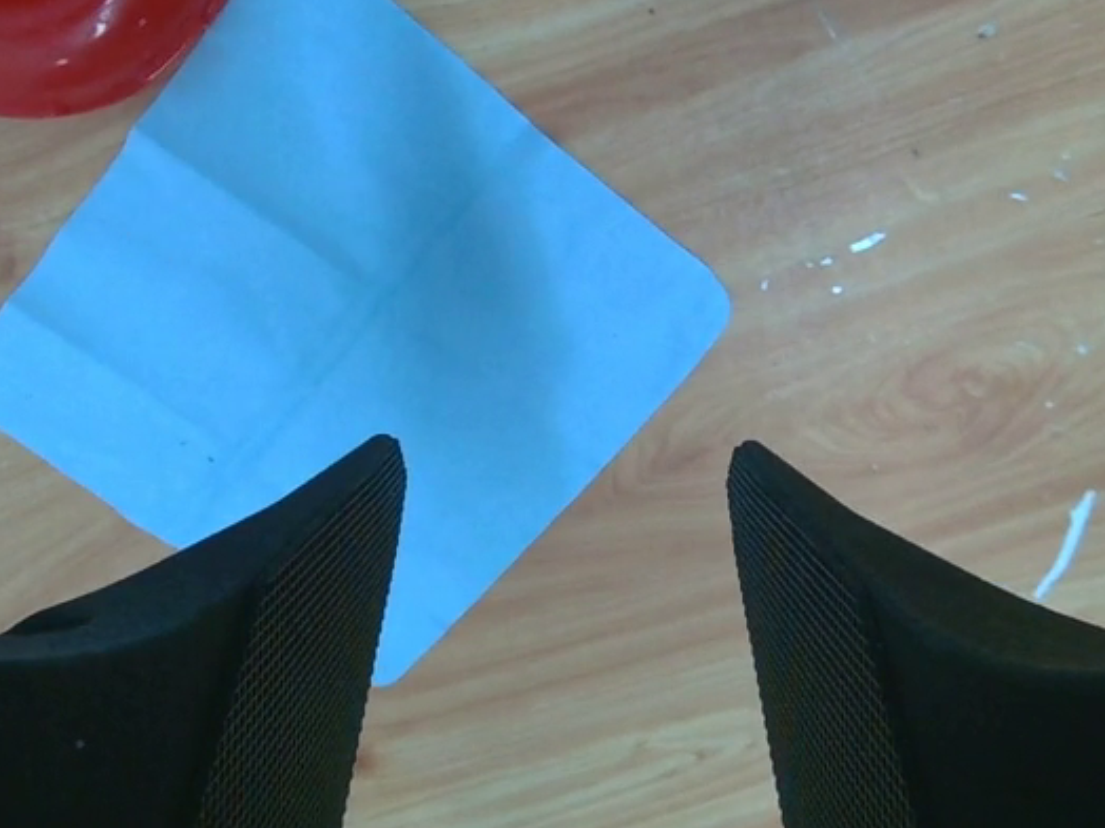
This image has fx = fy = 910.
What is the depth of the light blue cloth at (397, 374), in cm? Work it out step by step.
True size ~ 13.5 cm
Endpoints: (121, 153), (563, 507)
Apparent size = sqrt((563 - 121)**2 + (507 - 153)**2) = 566 px
Depth = focal length * true size / apparent size = 910 * 13.5 / 566 = 21.7 cm
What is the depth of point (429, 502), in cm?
23.3
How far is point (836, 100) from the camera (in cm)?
21.0
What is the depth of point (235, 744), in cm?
7.6
